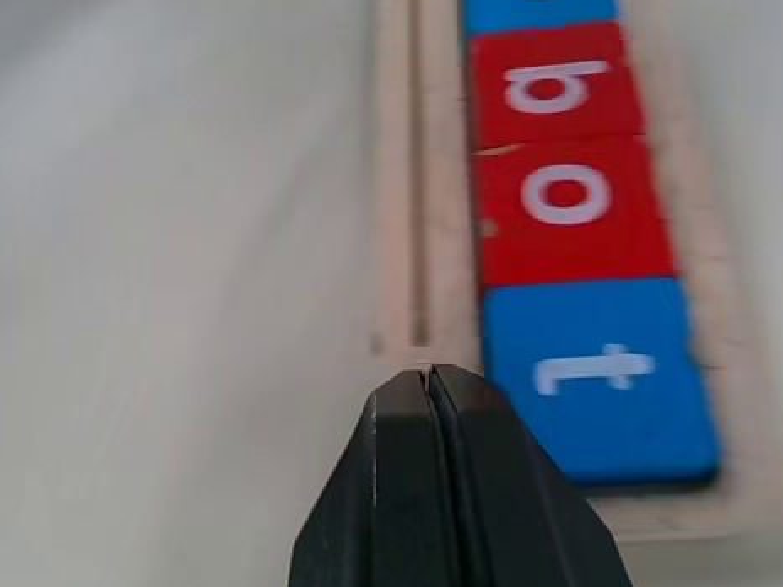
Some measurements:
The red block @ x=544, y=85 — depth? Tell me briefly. 13.3 cm or so.
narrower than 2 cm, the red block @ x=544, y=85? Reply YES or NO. NO
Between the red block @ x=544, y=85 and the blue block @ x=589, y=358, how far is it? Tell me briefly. Close to 6.0 cm.
